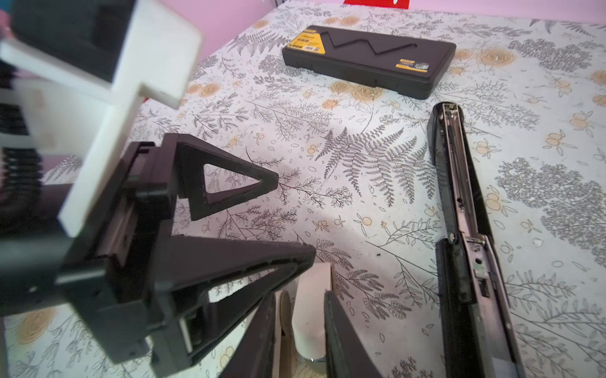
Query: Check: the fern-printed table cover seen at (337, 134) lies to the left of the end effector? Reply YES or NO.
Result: NO
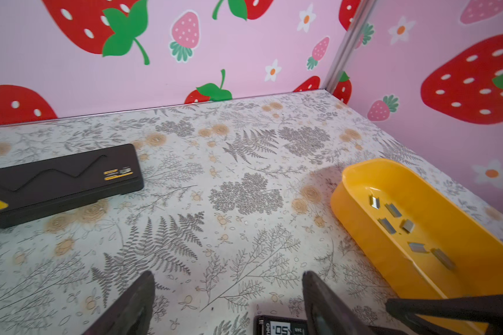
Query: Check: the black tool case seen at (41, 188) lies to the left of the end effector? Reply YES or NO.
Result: YES
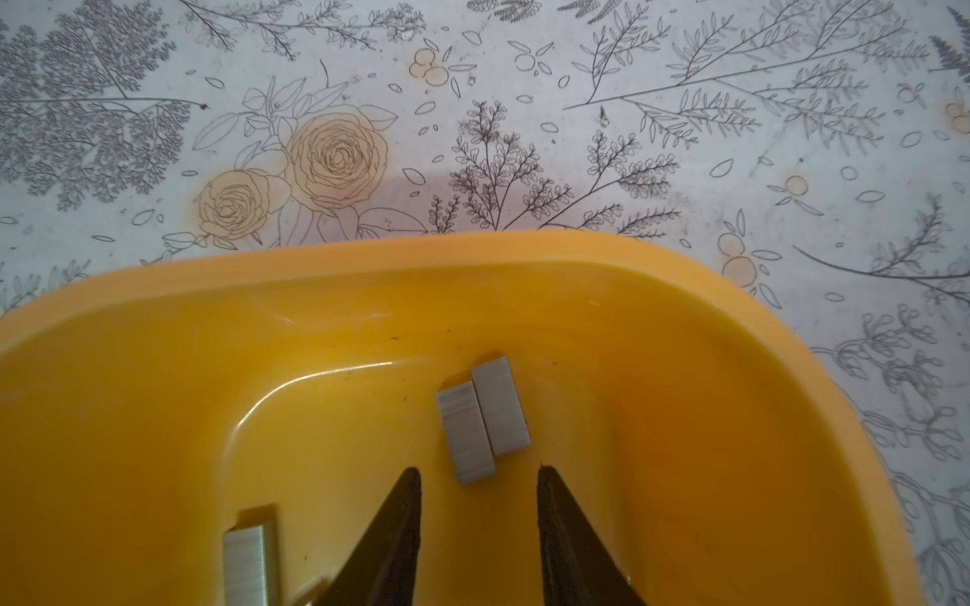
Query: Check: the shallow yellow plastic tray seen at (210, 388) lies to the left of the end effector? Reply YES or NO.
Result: YES
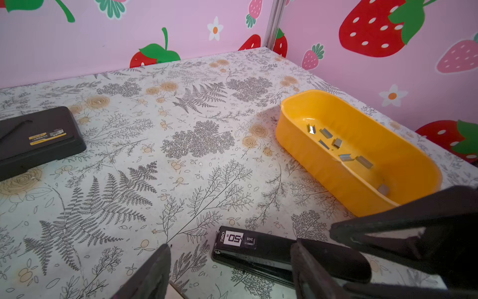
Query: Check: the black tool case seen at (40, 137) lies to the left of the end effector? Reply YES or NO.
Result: YES
